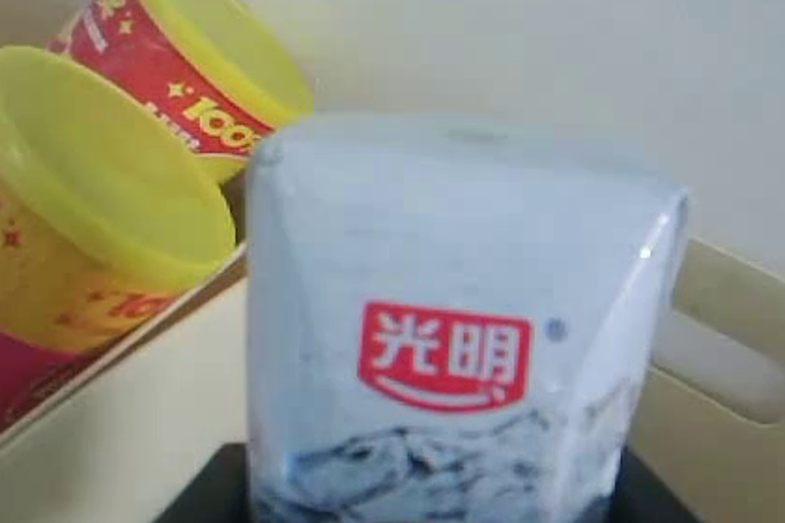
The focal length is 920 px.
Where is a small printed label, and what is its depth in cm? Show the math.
Position in the image: (440, 359)
Opposite edges: (361, 350), (528, 371)
Size in the image = sqrt((528 - 361)^2 + (371 - 350)^2) = 168 px
True size ≈ 1.6 cm
Distance = focal length * true size / size in the image = 920 * 1.6 / 168 = 8.8 cm
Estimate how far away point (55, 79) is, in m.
0.22
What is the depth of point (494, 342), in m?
0.09
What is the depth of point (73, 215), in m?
0.19
